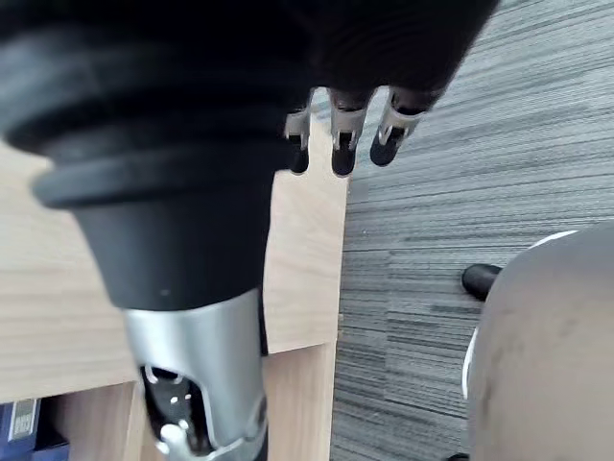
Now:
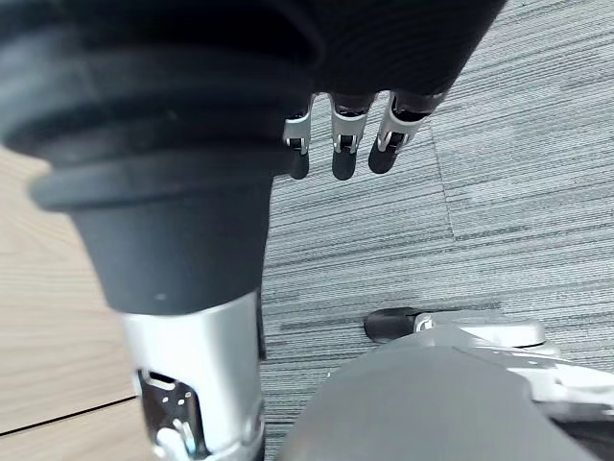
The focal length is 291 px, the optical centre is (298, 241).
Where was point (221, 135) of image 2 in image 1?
on the gripper
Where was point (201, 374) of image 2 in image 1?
moved
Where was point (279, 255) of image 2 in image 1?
[433, 225]
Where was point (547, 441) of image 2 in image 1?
out of view
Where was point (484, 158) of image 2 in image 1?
out of view
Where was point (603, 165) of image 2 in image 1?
out of view
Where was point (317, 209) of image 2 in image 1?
[490, 173]
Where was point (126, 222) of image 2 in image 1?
on the gripper
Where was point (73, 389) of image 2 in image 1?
hidden
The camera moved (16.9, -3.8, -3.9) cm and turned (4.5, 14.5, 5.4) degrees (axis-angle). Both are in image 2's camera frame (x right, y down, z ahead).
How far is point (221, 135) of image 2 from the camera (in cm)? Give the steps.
In image 1: it moves with the camera, so can't triangulate
Depth by eye: about 5.0 cm
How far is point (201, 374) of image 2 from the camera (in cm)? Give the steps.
In image 1: it moved, so can't triangulate
Depth by eye: about 6.2 cm
